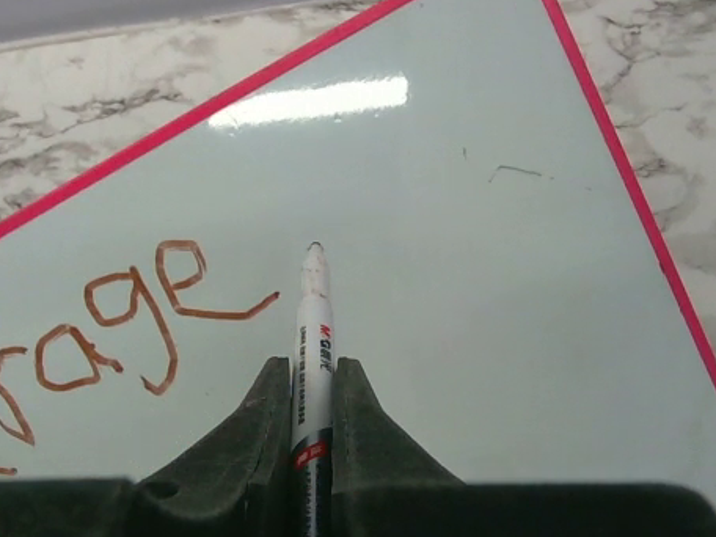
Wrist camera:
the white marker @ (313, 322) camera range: 0.148 m
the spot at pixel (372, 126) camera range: 0.253 m
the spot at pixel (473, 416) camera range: 0.275 m
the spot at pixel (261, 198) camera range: 0.252 m
